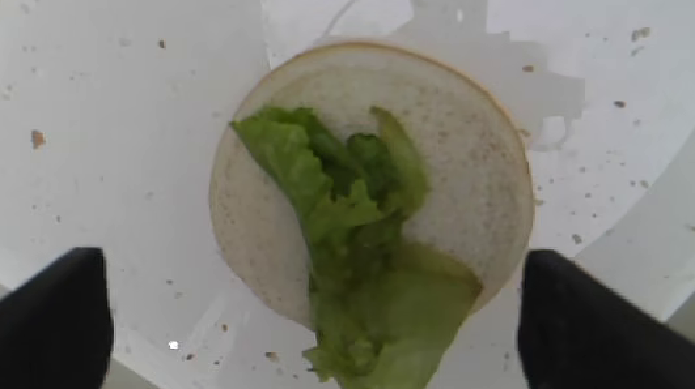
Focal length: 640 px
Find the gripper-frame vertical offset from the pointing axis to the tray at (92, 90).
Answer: 0.5cm up
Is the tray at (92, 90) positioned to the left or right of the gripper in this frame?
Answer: Left
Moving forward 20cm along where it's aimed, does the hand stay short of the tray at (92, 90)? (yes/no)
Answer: No
